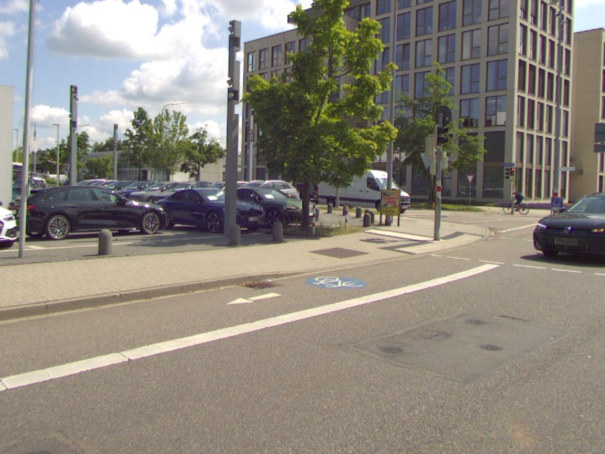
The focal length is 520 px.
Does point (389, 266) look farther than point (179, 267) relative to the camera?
Yes

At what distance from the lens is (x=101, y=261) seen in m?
8.69

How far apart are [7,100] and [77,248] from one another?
7263 mm

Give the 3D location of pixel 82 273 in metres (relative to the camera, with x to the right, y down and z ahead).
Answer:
(-3.40, 0.70, 7.69)

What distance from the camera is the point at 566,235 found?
12.2 m

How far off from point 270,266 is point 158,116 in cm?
3186

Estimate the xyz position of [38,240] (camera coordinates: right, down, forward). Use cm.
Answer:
(-685, 38, 1275)

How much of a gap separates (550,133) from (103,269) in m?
62.1

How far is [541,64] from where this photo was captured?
5838 cm

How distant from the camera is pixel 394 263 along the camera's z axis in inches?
418

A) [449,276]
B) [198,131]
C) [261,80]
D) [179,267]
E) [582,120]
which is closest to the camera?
[179,267]

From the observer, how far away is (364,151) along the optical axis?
15590 millimetres

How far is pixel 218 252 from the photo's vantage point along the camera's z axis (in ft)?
34.8

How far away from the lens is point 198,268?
8.61 metres

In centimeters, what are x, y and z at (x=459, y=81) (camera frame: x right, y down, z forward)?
(1655, -1499, 5787)

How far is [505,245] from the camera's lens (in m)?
14.6

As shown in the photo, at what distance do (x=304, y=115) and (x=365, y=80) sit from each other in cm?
232

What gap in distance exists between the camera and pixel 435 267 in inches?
406

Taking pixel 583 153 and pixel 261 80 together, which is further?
pixel 583 153

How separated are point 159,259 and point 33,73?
404cm

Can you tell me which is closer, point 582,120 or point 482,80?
point 482,80

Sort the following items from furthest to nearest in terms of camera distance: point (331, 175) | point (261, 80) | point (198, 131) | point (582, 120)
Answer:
point (582, 120) → point (198, 131) → point (331, 175) → point (261, 80)

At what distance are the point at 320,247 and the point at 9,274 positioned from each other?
6926 millimetres
